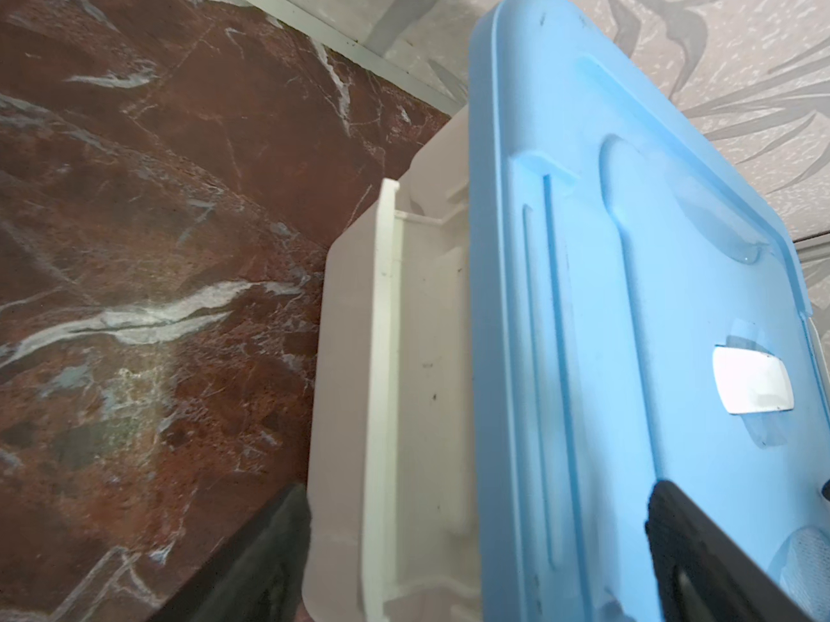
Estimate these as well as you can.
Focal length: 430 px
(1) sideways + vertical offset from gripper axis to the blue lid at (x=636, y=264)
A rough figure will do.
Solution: 5 cm right, 2 cm up
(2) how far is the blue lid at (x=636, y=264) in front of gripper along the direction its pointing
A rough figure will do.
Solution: 7 cm
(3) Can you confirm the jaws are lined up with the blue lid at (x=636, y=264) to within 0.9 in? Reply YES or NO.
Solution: NO
